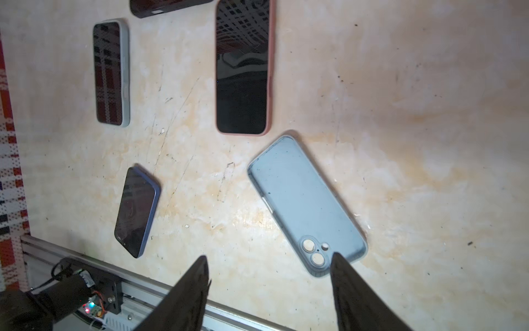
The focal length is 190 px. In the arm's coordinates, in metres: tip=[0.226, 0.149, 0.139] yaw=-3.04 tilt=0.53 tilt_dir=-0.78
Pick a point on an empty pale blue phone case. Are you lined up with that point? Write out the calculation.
Empty pale blue phone case: at (306, 206)
Where the gripper would land: (305, 200)
Error right in the picture ≈ 0.001 m
Error up in the picture ≈ -0.006 m
Picture right, in the arm's axes = (cos(yaw), sin(yaw)) = (cos(-3.04), sin(-3.04)) = (-0.995, -0.101)
Picture up, in the arm's axes = (-sin(yaw), cos(yaw)) = (0.101, -0.995)
Move = error right × picture right + error up × picture up = 0.001 × (-0.995, -0.101) + (-0.006) × (0.101, -0.995) = (-0.002, 0.006) m
New position = tip + move = (0.226, 0.149) + (-0.002, 0.006) = (0.224, 0.155) m
Length of the move = √((-0.002)² + 0.006²) = 0.006 m
Lined up (within 0.02 m)? 0.006 < 0.02, so yes
